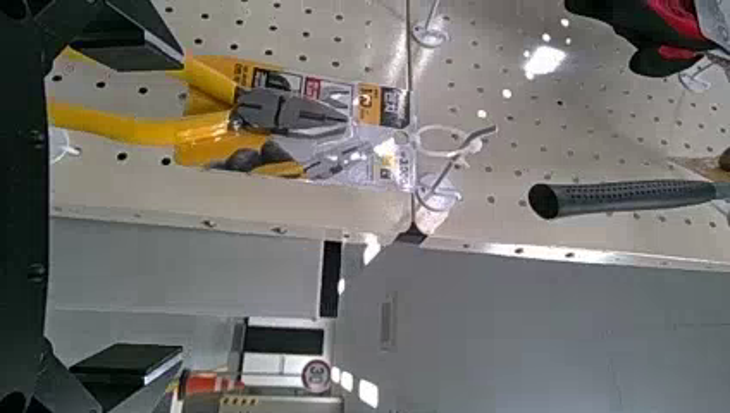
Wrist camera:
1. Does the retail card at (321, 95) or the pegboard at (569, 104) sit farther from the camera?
the pegboard
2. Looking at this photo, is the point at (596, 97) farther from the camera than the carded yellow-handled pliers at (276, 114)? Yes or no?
yes
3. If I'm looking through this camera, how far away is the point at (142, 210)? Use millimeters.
254 millimeters
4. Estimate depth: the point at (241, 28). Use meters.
0.325 meters
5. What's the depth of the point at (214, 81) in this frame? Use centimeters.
19.8 centimeters
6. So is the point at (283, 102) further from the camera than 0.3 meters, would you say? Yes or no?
no
